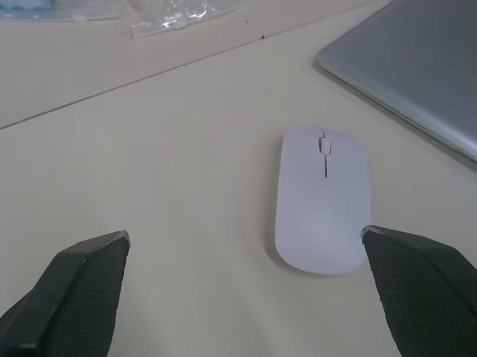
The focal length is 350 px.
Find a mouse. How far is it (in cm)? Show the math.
Position in the image: (324, 189)
Edges: (277, 198), (371, 204)
Span in pixels = √((371 - 277)² + (204 - 198)²) = 94 px
True span ≈ 6.0 cm
Distance from the camera = focal length × true span / span in pixels = 350 × 6.0 / 94 = 22.3 cm
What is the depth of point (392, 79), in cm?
27.9
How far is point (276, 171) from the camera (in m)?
0.25
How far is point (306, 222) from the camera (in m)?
0.21
